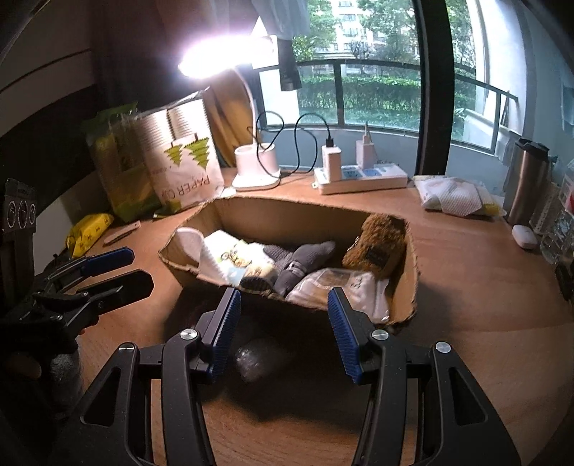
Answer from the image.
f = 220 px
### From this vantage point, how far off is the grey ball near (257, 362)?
0.155 m

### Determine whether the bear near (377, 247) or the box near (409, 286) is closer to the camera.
the box

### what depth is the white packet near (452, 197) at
0.304 m

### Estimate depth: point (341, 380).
0.161 m

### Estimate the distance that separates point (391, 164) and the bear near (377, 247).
0.313 m

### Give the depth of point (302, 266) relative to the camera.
0.218 m

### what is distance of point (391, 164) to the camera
0.433 m

